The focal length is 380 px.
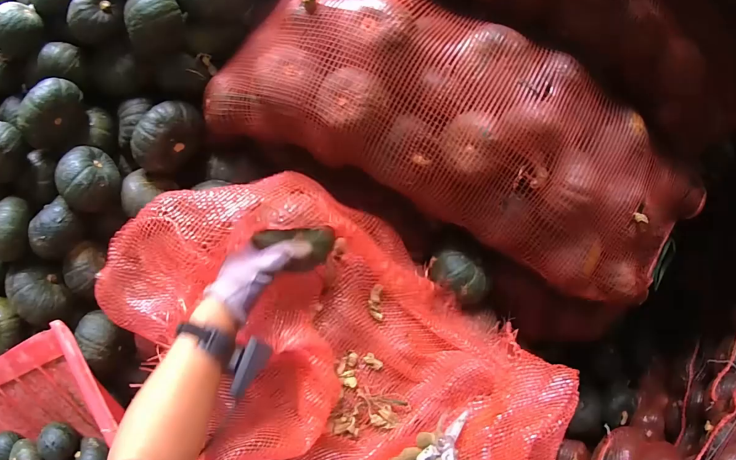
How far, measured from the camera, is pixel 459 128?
17.12 inches

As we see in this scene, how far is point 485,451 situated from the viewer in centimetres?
39.5

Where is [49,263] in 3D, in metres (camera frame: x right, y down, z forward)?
(-0.478, 0.042, 0.425)

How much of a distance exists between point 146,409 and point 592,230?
1.792ft

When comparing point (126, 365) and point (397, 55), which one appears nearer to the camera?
point (397, 55)

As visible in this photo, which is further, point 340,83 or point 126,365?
point 126,365

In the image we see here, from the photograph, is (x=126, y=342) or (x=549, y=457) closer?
(x=549, y=457)

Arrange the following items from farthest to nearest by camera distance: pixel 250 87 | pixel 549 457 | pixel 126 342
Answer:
1. pixel 126 342
2. pixel 250 87
3. pixel 549 457

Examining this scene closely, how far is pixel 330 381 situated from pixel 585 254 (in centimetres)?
36.6

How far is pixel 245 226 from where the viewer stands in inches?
16.45

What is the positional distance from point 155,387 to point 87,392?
18.5 cm

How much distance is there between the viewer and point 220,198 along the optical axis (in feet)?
1.332

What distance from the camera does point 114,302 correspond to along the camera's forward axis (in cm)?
43.4

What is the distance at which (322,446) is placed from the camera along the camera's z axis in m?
0.469

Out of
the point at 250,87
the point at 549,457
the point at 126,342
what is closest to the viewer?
the point at 549,457

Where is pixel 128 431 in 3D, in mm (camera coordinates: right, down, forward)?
(-213, 186, 260)

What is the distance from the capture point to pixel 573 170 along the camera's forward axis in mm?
416

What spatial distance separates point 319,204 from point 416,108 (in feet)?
0.549

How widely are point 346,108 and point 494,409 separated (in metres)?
0.415

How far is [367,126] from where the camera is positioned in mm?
451

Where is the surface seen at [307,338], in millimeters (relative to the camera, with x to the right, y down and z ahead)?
(-68, 125, 420)

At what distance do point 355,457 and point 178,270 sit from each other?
342mm

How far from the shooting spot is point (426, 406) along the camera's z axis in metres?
0.465
